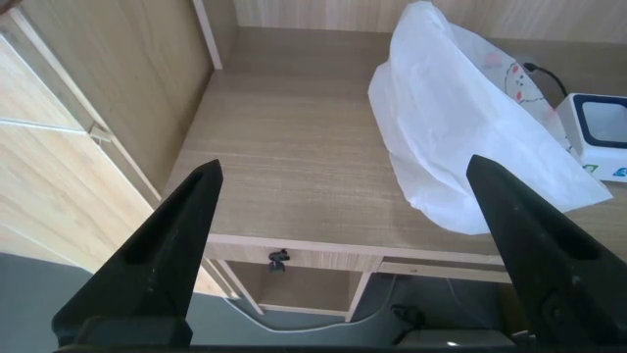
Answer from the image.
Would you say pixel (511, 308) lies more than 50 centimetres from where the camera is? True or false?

true

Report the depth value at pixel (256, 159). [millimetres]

It's about 450 millimetres away.

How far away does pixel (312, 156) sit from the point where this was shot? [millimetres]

It's roughly 455 millimetres from the lens.

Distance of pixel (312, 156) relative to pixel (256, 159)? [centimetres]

Roughly 7.8 centimetres in a straight line.

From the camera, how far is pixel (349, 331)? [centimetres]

It's 94.4 centimetres away.

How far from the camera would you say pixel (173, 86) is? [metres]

Close to 0.471 metres.

